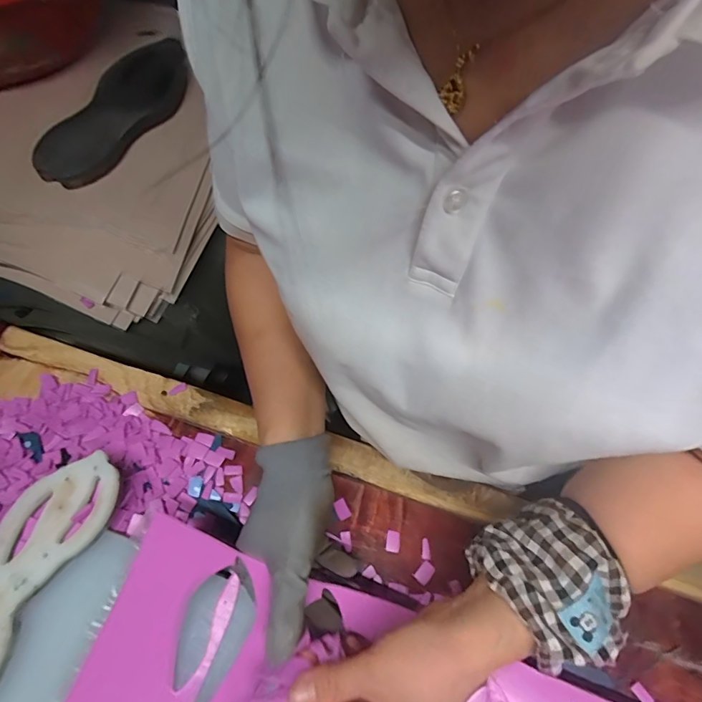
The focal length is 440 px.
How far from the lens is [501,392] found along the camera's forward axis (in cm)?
22.9

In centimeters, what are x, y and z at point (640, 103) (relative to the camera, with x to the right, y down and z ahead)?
(9.9, -8.4, 15.0)

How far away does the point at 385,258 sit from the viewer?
0.23 meters

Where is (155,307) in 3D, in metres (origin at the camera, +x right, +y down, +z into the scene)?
(-0.261, -0.058, 0.591)

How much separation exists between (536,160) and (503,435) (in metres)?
0.14

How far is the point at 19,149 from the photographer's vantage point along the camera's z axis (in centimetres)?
101.2

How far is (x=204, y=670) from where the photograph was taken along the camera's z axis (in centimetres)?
32.0

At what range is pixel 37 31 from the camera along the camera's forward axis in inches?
23.37

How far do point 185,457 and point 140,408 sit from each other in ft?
0.23

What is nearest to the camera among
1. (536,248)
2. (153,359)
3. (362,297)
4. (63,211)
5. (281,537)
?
(536,248)

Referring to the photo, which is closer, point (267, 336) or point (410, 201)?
point (410, 201)

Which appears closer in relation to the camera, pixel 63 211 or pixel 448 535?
pixel 448 535

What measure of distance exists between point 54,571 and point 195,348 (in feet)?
1.35

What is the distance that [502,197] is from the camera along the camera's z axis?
192 millimetres

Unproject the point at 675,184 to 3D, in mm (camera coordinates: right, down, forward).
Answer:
(116, -59, 158)

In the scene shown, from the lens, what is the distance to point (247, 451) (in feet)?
1.40

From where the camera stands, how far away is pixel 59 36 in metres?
0.63

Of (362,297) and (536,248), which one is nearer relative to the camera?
(536,248)

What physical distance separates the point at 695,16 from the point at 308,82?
0.15 metres

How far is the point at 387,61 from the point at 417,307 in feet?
0.38

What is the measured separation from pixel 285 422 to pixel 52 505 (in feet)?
0.63

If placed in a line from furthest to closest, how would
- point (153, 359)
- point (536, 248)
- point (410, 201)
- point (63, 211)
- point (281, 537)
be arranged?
point (153, 359), point (63, 211), point (281, 537), point (410, 201), point (536, 248)

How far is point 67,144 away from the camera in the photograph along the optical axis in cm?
57.2
